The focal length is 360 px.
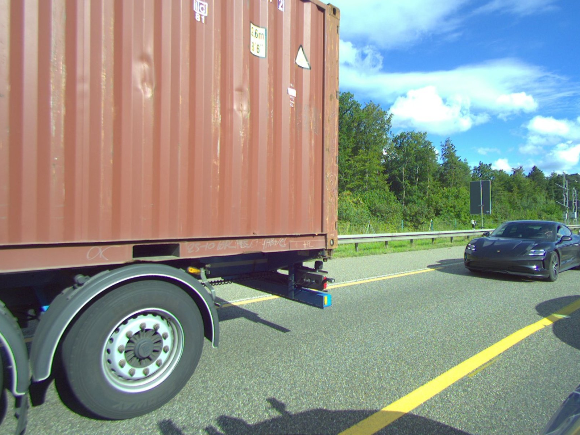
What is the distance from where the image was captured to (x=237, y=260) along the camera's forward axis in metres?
4.35

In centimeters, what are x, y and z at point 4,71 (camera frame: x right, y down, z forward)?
(-166, -82, 212)

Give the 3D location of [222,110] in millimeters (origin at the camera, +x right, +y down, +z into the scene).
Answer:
(-570, -875, 3039)

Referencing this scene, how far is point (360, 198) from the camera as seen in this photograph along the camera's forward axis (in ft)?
96.9

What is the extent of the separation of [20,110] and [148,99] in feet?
2.61

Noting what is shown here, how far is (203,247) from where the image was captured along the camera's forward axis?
2.99 meters

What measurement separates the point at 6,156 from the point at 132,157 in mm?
718

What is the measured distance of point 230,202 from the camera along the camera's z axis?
3.15 m

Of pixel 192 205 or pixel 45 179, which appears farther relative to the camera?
pixel 192 205

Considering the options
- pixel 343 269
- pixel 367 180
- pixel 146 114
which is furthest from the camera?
pixel 367 180

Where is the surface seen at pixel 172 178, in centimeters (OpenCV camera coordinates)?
(-92, -29, 284)

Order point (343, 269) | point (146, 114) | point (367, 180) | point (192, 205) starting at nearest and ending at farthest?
point (146, 114), point (192, 205), point (343, 269), point (367, 180)

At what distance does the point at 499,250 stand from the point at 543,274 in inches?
38.5

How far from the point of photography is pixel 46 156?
90.5 inches

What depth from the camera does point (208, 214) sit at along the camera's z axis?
119 inches

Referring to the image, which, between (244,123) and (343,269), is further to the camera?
(343,269)

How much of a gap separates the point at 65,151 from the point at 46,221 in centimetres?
44

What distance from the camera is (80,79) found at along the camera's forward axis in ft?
7.76

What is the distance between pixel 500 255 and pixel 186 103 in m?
8.25

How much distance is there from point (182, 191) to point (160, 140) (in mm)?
409

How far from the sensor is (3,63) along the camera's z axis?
2.12m

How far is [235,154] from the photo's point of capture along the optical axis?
10.3ft

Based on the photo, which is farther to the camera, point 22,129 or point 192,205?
point 192,205
